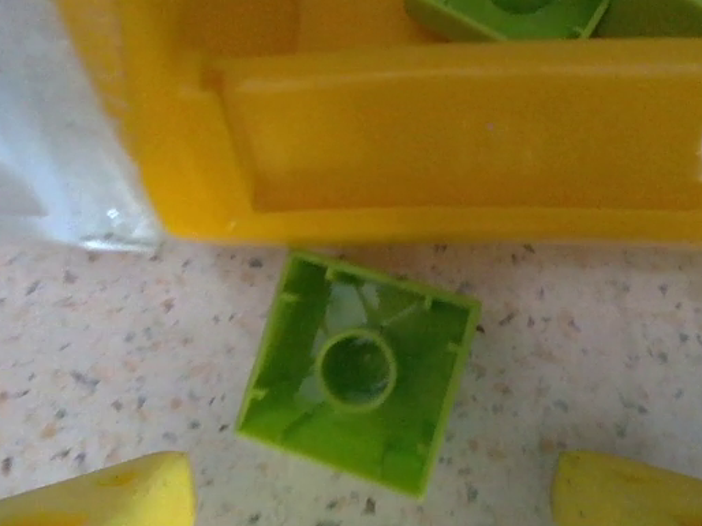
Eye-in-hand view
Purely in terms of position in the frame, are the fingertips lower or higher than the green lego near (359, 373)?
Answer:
Lower
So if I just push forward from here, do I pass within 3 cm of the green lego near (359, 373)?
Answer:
Yes
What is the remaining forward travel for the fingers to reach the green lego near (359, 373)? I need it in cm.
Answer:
Around 1.4 cm
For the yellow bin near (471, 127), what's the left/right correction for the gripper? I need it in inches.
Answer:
Right by 0.4 in
